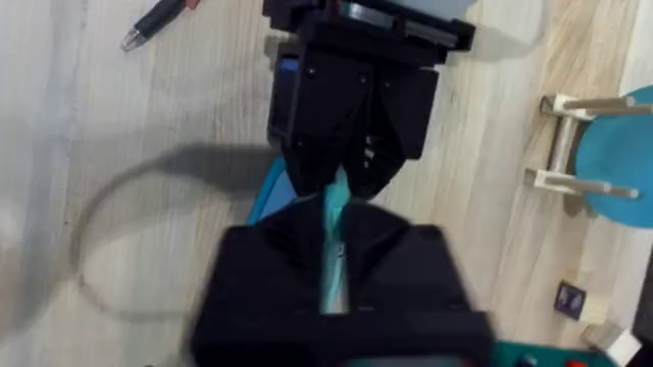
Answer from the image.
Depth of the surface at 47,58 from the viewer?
The depth is 25 cm.
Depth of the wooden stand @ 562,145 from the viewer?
The depth is 34 cm.
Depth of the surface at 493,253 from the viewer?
The depth is 35 cm.
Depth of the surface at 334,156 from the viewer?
The depth is 21 cm.
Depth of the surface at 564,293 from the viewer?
The depth is 36 cm.
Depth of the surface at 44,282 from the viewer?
The depth is 27 cm.
